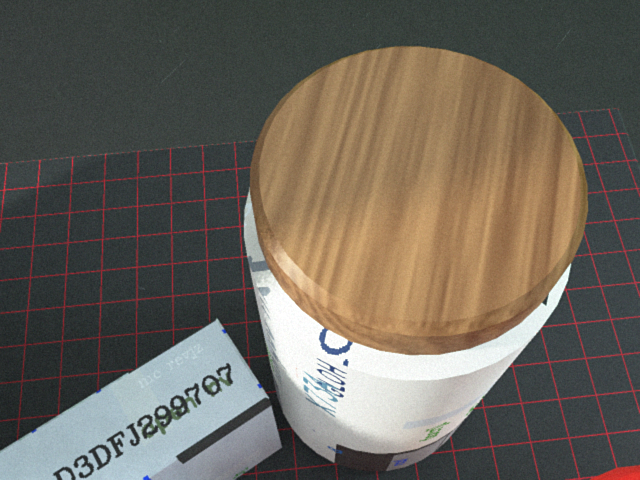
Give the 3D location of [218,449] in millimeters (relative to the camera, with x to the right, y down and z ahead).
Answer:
(-28, 59, 199)

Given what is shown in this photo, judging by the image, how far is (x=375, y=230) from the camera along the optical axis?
13.1cm

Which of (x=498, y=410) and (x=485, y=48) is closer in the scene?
(x=498, y=410)

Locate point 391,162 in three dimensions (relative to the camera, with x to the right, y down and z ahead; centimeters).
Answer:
(1.4, -1.5, 13.7)

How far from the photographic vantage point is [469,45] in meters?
1.18

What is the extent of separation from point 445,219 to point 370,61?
0.04 metres

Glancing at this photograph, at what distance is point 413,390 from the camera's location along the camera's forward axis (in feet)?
0.48

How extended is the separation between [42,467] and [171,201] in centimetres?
13.9

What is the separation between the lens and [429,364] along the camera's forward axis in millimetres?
137

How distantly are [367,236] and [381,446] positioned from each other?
0.305ft

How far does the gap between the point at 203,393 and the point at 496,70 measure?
0.11m

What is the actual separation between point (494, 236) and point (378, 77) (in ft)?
0.14

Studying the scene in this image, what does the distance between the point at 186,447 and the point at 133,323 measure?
10.0 cm

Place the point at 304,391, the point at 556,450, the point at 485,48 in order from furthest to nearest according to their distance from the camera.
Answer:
1. the point at 485,48
2. the point at 556,450
3. the point at 304,391

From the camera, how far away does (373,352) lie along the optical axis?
0.14 m

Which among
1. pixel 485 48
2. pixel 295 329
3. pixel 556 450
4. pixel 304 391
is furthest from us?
pixel 485 48

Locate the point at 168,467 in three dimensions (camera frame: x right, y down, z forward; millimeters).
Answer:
(-39, 59, 182)

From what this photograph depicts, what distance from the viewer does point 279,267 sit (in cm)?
13.0

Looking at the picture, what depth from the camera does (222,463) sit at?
0.706 feet

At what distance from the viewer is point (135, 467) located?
0.18m

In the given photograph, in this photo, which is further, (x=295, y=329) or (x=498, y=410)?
(x=498, y=410)

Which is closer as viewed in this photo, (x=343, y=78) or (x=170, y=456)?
(x=343, y=78)

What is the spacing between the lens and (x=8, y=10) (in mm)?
1218
